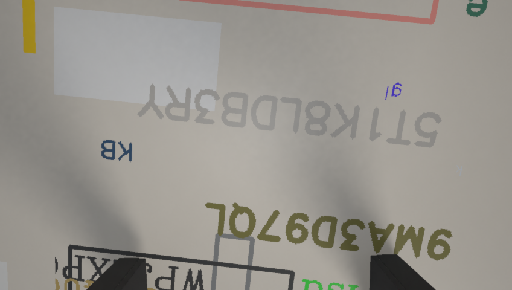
Point (28, 235): how do the jaws need to move on all three axes to get there? A rough figure will do.

0.08 m to the left / 0.01 m up / 0.01 m forward.

Is the gripper currently to the right of point (74, 264), so that it must move left? Write 1 for yes and 0 for no.

1

How far laterally do the gripper fingers have to travel to be aligned with point (43, 226)? A rough figure will do.

0.08 m to the left.

To center the gripper's aim on point (43, 226), which vertical direction in the camera picture?

Up.

